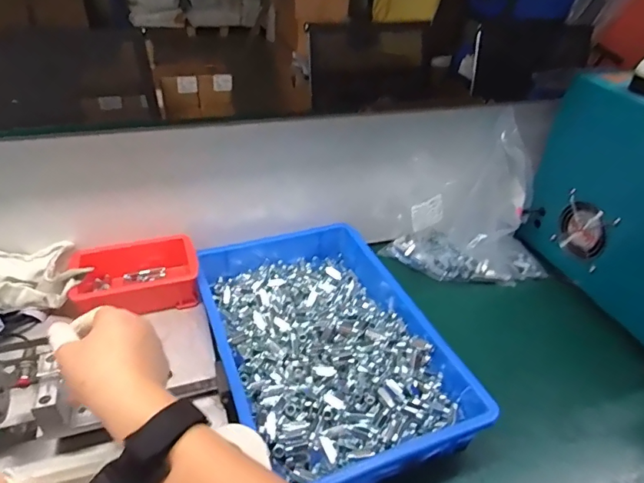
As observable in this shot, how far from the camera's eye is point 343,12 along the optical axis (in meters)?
2.18

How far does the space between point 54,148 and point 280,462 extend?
0.45 m

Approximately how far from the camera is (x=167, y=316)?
57.8 cm

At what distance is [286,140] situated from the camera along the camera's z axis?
642mm

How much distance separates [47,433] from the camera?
42.3 cm

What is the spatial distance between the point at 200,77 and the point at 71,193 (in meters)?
2.13

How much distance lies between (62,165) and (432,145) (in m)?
0.50

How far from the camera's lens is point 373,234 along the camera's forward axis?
0.75 meters

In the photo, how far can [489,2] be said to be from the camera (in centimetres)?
246.0

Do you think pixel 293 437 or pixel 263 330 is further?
pixel 263 330

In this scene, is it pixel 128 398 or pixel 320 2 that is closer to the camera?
pixel 128 398

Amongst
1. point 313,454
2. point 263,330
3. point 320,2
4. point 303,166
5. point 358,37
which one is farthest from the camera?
point 358,37

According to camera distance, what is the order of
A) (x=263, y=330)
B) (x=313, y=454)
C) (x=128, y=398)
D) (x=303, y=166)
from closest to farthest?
(x=128, y=398), (x=313, y=454), (x=263, y=330), (x=303, y=166)

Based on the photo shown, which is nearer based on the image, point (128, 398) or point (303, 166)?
point (128, 398)

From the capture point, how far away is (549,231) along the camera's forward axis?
2.376 feet

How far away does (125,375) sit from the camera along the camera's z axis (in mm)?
341

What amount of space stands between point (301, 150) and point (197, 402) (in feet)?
1.18

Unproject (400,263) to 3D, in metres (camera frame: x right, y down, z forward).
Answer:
(0.127, 0.035, 0.742)

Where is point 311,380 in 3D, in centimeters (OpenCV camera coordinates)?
(-1.2, 15.5, 51.3)

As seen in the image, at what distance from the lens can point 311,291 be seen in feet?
2.03

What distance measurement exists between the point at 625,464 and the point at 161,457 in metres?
0.49

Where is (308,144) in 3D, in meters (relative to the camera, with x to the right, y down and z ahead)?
(-0.019, -0.139, 0.654)

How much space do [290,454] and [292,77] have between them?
6.923ft
